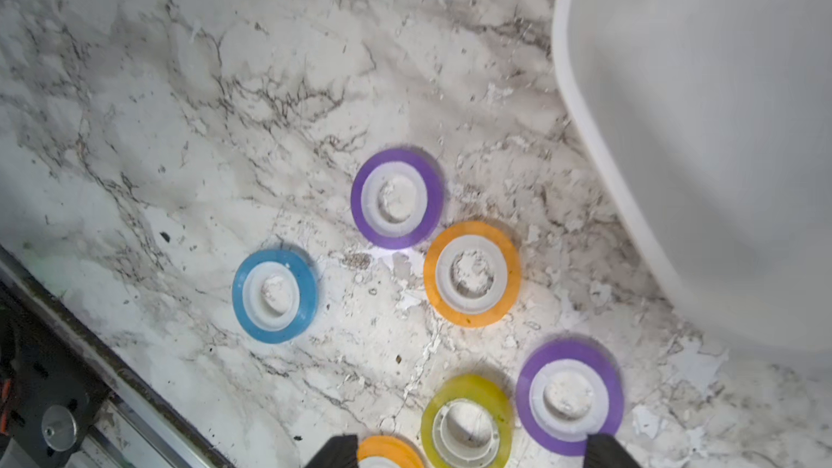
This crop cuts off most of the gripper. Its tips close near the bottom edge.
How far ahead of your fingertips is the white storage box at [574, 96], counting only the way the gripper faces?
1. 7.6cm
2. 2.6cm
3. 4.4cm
1. 7.6cm

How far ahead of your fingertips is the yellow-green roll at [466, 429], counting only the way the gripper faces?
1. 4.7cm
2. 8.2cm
2. 8.2cm

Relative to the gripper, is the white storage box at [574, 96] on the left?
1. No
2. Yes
1. No

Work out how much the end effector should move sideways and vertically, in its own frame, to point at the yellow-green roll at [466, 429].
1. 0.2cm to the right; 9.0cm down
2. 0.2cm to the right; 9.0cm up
1. 0.2cm to the right; 9.0cm down

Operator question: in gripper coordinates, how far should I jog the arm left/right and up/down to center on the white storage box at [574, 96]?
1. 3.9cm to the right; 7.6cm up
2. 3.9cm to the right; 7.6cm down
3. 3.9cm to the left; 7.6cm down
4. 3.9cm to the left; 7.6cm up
1. 3.9cm to the right; 7.6cm up

